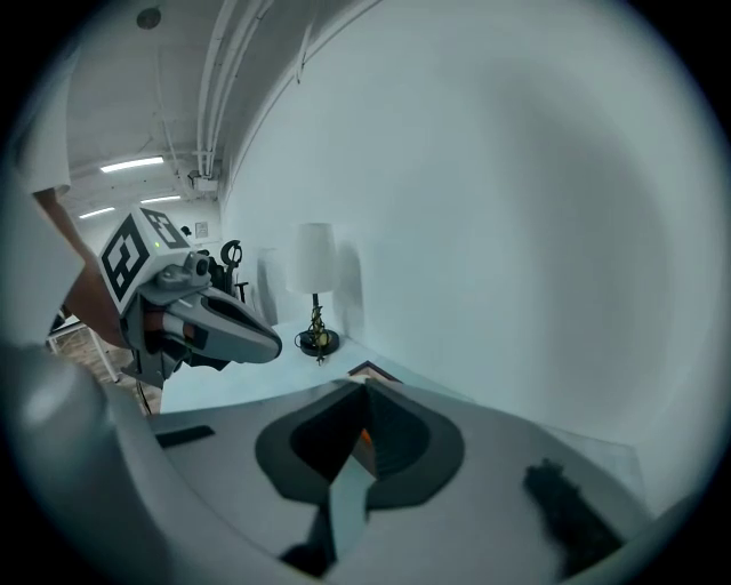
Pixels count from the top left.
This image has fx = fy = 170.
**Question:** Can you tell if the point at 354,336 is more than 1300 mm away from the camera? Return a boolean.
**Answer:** False

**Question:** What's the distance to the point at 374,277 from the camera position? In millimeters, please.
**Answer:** 476

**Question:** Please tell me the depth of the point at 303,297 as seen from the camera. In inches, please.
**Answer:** 31.8

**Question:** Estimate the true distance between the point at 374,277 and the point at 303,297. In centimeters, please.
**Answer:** 47.2

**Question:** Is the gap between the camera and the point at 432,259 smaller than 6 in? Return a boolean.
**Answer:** False

